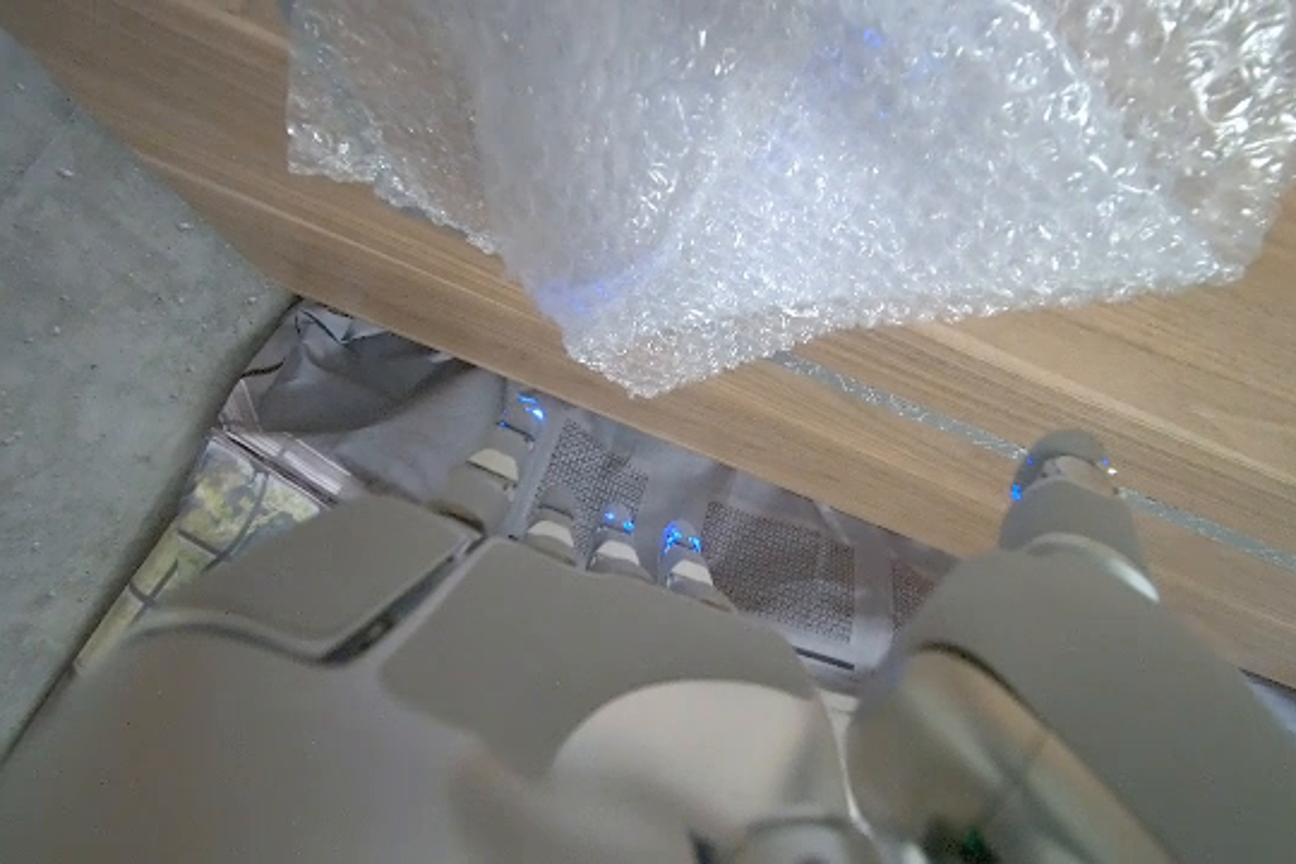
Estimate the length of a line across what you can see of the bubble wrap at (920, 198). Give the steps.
Physical size ≈ 31.7 cm
Endpoints: (385, 198), (1275, 198)
Apparent size = 1275 - 385 = 890 px
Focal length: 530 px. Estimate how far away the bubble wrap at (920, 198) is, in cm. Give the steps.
Depth = focal length · physical size / apparent size = 530 · 31.7 / 890 = 18.9 cm
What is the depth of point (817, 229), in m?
0.20
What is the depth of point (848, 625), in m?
0.53
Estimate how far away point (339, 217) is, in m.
0.37
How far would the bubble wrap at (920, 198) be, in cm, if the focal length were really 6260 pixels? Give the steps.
Depth = focal length · physical size / apparent size = 6260 · 31.7 / 890 = 223.0 cm
